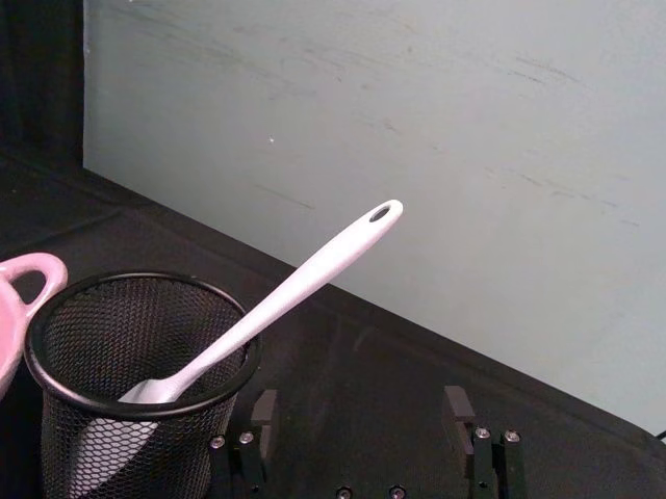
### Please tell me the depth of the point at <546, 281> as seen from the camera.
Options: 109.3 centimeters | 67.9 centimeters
67.9 centimeters

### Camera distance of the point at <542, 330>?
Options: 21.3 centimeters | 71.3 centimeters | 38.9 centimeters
71.3 centimeters

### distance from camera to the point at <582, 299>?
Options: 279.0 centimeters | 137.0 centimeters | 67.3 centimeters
67.3 centimeters

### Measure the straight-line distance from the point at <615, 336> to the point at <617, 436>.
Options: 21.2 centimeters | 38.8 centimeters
38.8 centimeters

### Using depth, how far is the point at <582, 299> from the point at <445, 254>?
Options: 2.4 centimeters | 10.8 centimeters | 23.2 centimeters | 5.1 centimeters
23.2 centimeters

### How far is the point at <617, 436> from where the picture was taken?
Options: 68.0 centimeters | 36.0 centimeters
36.0 centimeters

